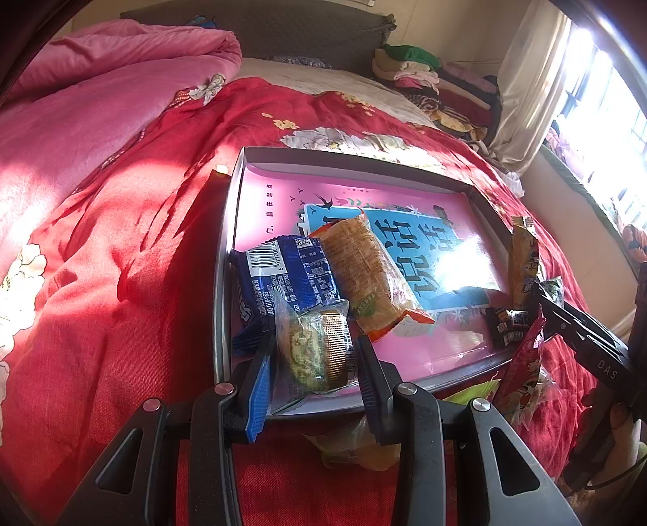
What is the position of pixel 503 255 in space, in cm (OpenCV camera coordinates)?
(22.3, -2.6, 24.1)

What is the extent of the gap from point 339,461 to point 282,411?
47 millimetres

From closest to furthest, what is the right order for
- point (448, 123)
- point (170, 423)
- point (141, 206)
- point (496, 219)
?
point (170, 423)
point (141, 206)
point (496, 219)
point (448, 123)

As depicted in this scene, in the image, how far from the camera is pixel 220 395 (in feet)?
0.23

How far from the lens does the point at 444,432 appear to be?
6.1 centimetres

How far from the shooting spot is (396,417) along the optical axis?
6.7 centimetres

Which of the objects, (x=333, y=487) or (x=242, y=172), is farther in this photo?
(x=242, y=172)

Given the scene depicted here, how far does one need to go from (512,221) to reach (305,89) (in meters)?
0.71

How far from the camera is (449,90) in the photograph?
1.16m

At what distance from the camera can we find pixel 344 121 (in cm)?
40.4

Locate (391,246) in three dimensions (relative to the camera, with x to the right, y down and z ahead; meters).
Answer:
(0.063, -0.026, 0.209)

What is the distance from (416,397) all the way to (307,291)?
0.08 m

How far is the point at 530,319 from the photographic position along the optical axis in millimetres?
169

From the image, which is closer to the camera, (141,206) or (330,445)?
(330,445)

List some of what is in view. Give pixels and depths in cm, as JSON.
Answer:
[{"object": "green-flecked pastry", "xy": [311, 348], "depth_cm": 10.2}, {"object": "yellowish packet", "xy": [352, 445], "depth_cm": 9.9}, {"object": "long orange packet", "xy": [364, 275], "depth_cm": 15.6}, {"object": "blue packet", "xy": [283, 279], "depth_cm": 13.9}, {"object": "grey tray", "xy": [223, 283], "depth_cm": 13.2}]

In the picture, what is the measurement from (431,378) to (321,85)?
92.8 centimetres

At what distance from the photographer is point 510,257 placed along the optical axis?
20.2 cm

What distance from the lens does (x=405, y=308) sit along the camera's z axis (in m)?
0.14
